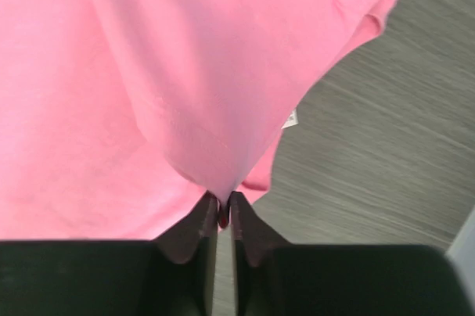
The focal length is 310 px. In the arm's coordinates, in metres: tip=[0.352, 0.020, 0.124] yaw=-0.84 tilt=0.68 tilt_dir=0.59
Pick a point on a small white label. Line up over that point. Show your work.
Small white label: at (290, 118)
Where the gripper would land: (223, 197)
Gap right in the image ~ 0.066 m
Gap up in the image ~ 0.031 m
Image right, in the arm's axes = (cos(yaw), sin(yaw)) = (cos(-0.84), sin(-0.84)) = (0.667, -0.745)
Image up, in the arm's axes = (-sin(yaw), cos(yaw)) = (0.745, 0.667)
Move = gap right * image right + gap up * image up = 0.066 * (0.667, -0.745) + 0.031 * (0.745, 0.667) = (0.067, -0.028) m
Target = tip + move = (0.352, 0.020) + (0.067, -0.028) = (0.419, -0.008) m
Length of the move = sqrt(0.067**2 + (-0.028)**2) = 0.073 m
Lined up to begin with (within 0.02 m)? 0.073 >= 0.02, so no
